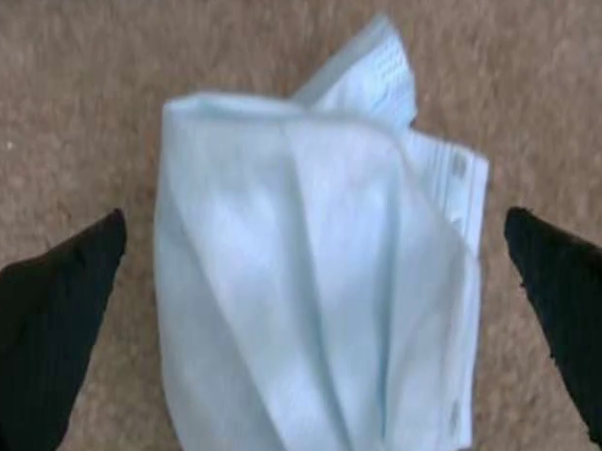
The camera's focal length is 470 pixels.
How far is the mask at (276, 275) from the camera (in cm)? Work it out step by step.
Real span ≈ 8.7 cm
Endpoints: (154, 275), (480, 275)
Span in pixels = 480 - 154 = 326 px
Depth = focal length · real span / span in pixels = 470 · 8.7 / 326 = 12.5 cm
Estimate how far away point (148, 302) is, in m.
0.146
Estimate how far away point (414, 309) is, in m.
0.121
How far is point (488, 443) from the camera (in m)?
0.142
